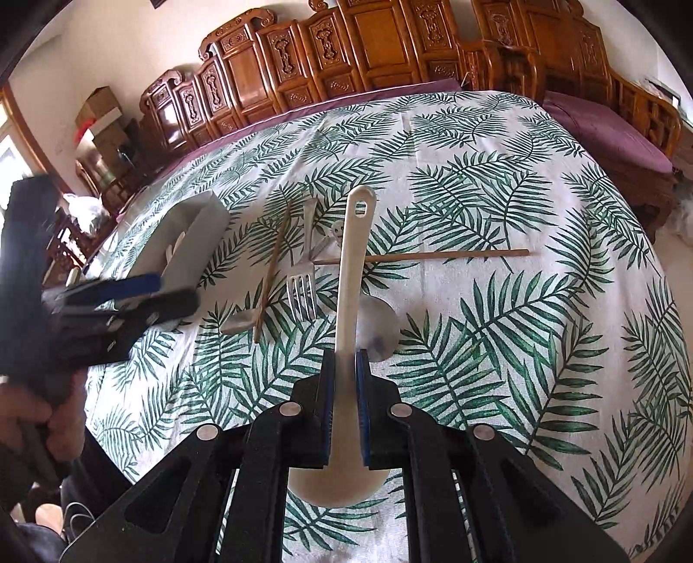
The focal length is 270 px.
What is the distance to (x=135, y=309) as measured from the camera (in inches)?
4.21

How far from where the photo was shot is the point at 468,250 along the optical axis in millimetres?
215

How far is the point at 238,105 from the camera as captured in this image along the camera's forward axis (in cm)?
111.1

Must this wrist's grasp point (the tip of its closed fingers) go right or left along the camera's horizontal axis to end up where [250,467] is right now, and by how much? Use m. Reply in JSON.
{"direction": "left", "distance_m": 0.024}

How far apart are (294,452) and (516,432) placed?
146 mm

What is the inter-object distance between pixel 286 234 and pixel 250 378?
6.62 inches

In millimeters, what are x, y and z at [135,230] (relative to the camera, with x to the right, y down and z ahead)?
(-581, -172, 558)

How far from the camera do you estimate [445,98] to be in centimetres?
42.9

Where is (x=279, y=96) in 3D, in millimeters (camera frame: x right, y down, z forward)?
(-327, -983, 1045)

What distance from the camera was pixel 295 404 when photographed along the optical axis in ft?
0.261

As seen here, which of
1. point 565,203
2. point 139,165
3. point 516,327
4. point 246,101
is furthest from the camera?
point 139,165

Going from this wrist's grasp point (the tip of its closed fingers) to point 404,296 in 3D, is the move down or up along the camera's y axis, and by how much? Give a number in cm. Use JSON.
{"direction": "up", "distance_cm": 3.3}

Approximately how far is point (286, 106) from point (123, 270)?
3.674 ft

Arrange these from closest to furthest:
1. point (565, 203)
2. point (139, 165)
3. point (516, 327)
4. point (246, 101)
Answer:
point (516, 327) < point (565, 203) < point (246, 101) < point (139, 165)

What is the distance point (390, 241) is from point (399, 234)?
1.2 cm

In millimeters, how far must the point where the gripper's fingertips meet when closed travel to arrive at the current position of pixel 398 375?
63

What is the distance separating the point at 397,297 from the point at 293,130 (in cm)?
52.1

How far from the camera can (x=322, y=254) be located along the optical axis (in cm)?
26.3

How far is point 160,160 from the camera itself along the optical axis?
57.08 inches

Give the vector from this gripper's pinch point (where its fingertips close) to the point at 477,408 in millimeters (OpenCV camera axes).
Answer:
(85, 39, 18)

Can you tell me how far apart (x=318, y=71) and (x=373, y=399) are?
1356mm

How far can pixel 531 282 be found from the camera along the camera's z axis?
0.590 ft

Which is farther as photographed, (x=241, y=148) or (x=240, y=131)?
(x=240, y=131)

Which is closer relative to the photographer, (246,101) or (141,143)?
(246,101)

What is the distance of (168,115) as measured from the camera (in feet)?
3.896

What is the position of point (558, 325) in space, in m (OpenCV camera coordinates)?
(0.162, 0.025, 0.153)
